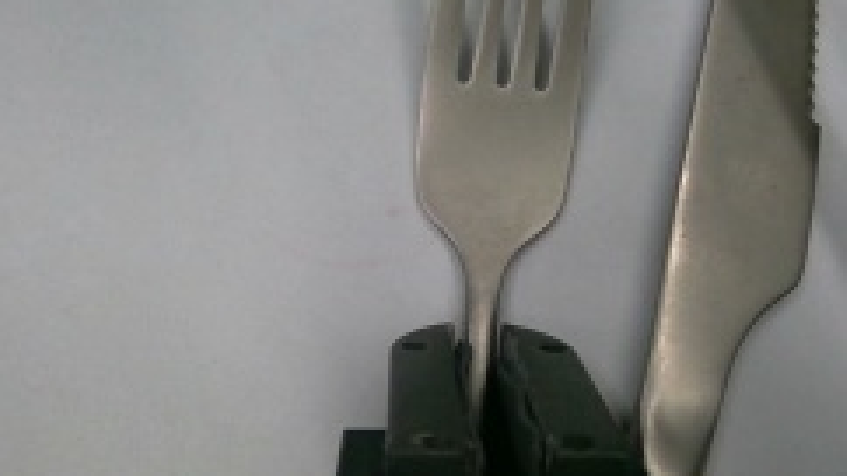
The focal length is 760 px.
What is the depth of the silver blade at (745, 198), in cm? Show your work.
True size: about 1.9 cm
Endpoints: (682, 188), (809, 210)
Size in pixels = sqrt((809 - 682)^2 + (210 - 188)^2) = 129 px
Distance = focal length * true size / size in pixels = 760 * 1.9 / 129 = 11.2 cm
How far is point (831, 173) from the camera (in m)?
0.115
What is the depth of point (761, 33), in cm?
11.5
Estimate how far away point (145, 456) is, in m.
0.106
